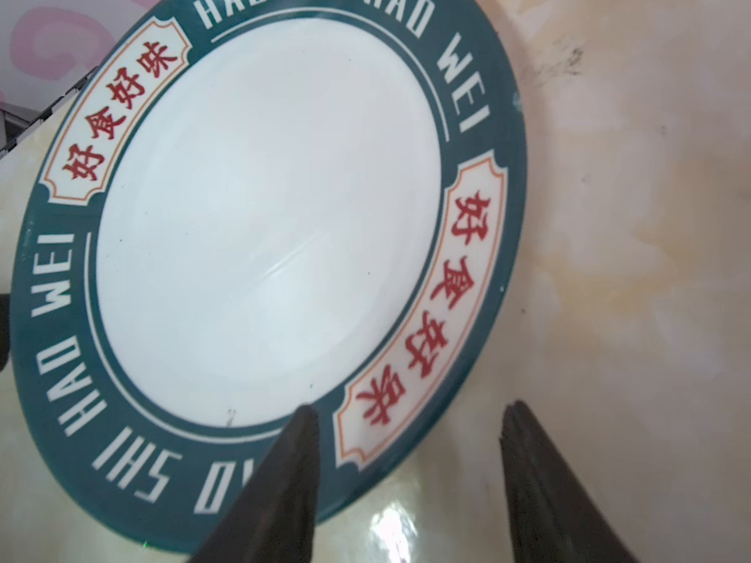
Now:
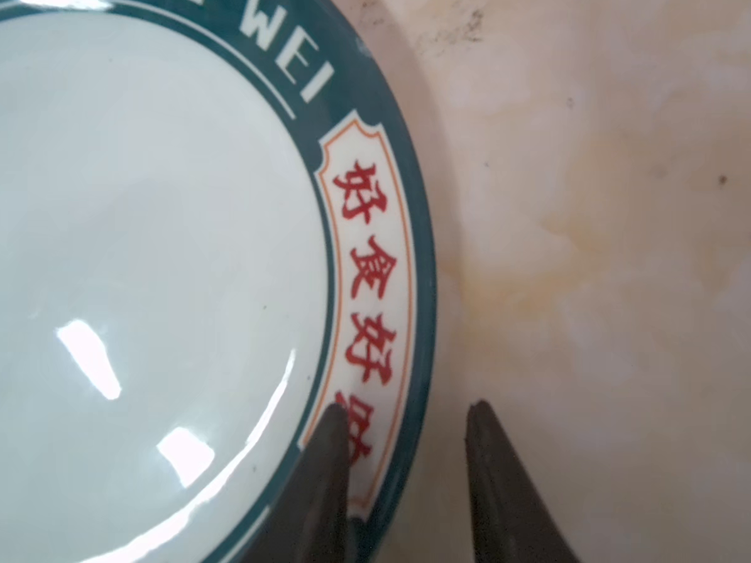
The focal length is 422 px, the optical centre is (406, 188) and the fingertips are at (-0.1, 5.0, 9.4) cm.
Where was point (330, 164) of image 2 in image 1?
[459, 186]
